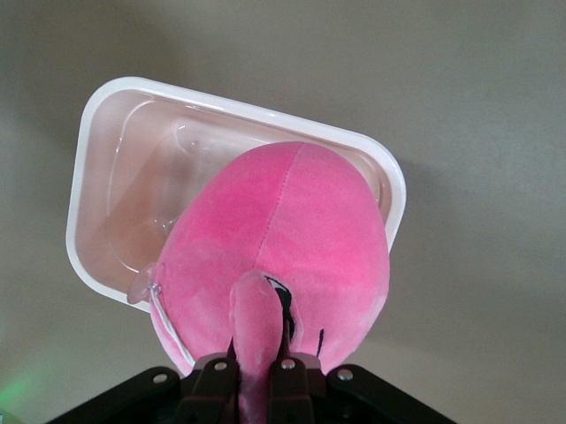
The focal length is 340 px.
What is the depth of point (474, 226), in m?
0.429
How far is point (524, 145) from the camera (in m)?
0.403
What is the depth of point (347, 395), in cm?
10.1
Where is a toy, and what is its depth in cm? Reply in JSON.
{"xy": [279, 238], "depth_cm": 17.9}
